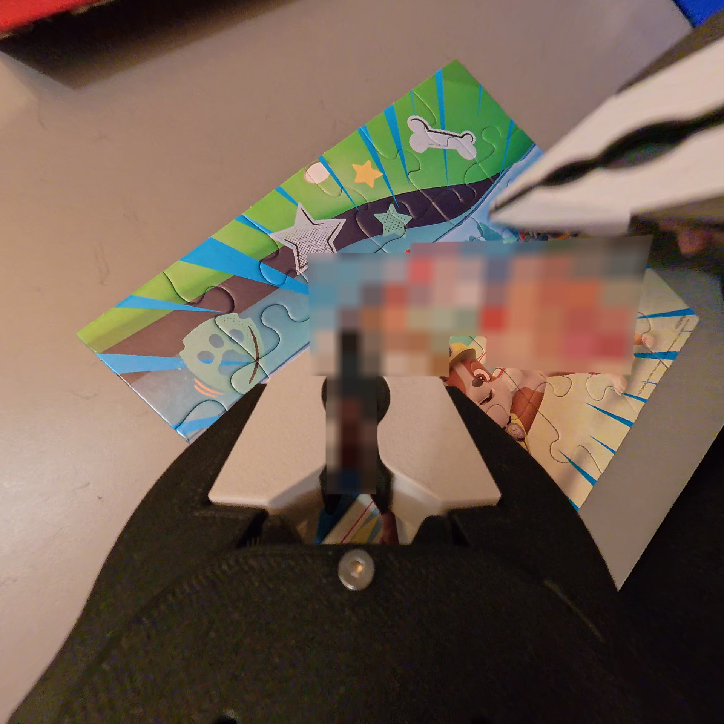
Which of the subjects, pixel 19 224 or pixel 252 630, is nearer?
pixel 252 630

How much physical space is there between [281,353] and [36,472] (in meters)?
0.10

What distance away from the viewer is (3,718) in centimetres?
10.7

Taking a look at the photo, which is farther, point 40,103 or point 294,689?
point 40,103

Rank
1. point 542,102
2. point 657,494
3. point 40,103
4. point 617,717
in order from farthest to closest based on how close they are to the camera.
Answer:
point 542,102 > point 657,494 > point 40,103 > point 617,717

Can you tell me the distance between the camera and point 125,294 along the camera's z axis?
13.5 centimetres

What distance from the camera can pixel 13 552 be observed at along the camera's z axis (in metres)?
0.11

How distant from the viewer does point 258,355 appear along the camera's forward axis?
0.469ft

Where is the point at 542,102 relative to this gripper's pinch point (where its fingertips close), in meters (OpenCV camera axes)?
(0.121, -0.160, 0.051)

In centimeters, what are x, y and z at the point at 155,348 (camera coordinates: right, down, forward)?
(-9.1, -0.6, 13.4)

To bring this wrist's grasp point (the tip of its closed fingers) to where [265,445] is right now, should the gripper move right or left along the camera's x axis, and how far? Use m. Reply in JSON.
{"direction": "left", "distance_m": 0.024}

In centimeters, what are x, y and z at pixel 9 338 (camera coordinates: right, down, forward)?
(-14.3, -1.0, 12.3)

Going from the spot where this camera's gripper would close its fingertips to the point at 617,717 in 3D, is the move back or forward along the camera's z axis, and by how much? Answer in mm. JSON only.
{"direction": "back", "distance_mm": 116}

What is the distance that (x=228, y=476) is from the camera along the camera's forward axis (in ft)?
0.23

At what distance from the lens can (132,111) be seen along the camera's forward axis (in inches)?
5.80

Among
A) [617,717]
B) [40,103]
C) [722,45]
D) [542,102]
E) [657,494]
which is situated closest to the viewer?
[617,717]

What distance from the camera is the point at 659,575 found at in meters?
0.16

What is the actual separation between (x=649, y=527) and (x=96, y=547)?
273 millimetres

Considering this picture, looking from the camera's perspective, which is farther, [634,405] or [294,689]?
[634,405]

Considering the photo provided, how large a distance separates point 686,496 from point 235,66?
353mm

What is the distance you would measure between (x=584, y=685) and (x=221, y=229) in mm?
180

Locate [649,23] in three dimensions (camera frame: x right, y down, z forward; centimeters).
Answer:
(22.7, -26.8, 24.0)

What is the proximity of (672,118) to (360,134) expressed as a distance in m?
0.14

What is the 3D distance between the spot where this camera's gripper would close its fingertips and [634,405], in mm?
172

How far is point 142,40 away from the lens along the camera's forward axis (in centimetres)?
15.3

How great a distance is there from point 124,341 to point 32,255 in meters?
0.05

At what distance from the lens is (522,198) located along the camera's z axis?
158 millimetres
